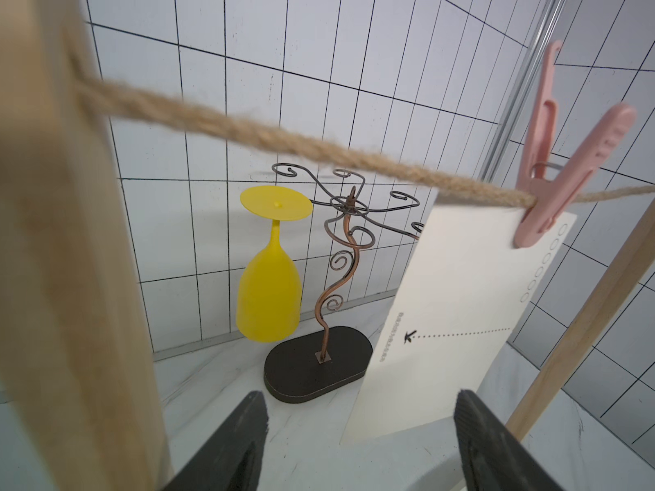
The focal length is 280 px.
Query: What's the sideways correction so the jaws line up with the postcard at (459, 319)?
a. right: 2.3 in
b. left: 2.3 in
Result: a
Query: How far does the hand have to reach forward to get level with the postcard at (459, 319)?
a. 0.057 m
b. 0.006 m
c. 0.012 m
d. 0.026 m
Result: a
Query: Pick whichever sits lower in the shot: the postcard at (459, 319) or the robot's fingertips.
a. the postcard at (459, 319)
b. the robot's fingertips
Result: b
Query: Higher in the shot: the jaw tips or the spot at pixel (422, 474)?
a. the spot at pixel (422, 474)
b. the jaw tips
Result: b
